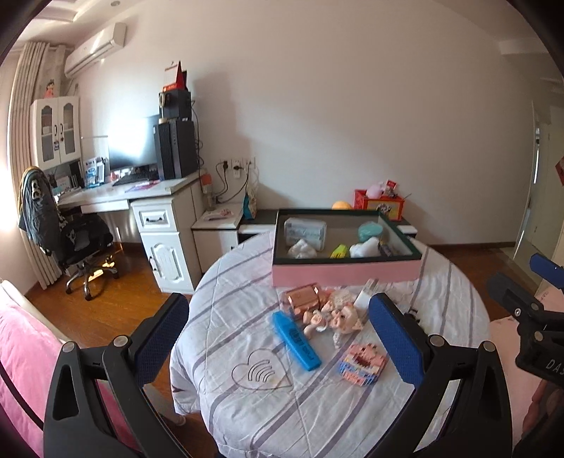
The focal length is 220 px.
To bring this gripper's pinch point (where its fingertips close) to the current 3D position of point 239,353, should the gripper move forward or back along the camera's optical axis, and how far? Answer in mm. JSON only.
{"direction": "forward", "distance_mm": 111}

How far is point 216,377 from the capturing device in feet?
0.69

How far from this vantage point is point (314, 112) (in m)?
1.31

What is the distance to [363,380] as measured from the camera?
0.612ft

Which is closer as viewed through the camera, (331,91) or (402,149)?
(331,91)

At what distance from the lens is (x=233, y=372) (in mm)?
217

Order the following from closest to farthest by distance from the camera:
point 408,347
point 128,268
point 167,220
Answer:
point 408,347, point 167,220, point 128,268

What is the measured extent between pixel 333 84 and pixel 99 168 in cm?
209.9

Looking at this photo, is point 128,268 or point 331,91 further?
point 128,268

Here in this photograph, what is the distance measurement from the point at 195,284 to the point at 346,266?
4.016ft

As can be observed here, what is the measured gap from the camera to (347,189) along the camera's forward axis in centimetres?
152.2

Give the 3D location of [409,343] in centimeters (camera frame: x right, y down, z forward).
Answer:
(5.1, 4.3, 6.4)

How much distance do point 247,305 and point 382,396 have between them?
0.772ft

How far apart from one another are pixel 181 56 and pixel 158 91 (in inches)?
13.13

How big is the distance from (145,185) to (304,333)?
4.245 feet

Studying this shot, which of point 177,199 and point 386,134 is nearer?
point 177,199

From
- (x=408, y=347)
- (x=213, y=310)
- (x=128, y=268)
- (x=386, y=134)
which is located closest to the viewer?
(x=408, y=347)

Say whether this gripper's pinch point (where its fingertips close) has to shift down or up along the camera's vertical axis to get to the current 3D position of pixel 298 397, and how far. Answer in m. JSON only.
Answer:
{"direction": "down", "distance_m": 0.146}

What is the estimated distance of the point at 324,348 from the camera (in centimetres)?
24.7

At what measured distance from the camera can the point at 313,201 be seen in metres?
1.57

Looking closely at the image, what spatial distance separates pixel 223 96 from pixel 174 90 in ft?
1.22

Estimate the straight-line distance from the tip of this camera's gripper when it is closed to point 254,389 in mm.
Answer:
159

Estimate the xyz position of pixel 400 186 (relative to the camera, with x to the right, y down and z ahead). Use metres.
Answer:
(0.979, -0.360, 1.488)

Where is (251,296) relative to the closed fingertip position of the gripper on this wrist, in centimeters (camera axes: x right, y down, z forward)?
(-4.0, 7.1, 21.2)

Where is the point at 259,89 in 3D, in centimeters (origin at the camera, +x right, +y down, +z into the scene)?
(-11.5, -97.6, 125.6)

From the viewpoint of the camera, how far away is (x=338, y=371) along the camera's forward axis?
0.699ft

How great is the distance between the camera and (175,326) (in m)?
0.09
